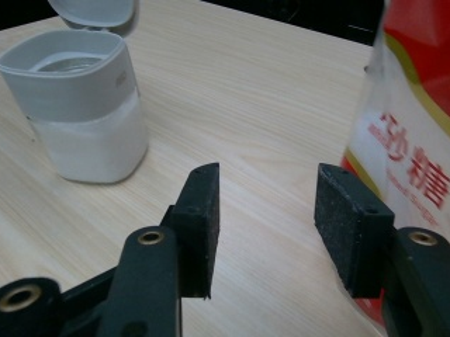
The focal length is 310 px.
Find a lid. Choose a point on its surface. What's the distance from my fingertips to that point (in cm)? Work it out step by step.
Where the fingertips would meet: at (266, 186), depth ≈ 11.2 cm
Lid: at (110, 16), depth ≈ 24.7 cm
Forward = object depth - fingertip depth = 24.7 - 11.2 = 13.5 cm
Right of the fingertips ≈ -11.6 cm
Down from the fingertips ≈ -13.0 cm
Total distance = sqrt(forward^2 + right^2 + down^2) = sqrt(13.5^2 + (-11.6)^2 + (-13.0)^2) = 22.0 cm
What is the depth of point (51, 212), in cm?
23.9
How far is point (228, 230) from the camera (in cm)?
23.4
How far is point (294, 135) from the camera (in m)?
0.32
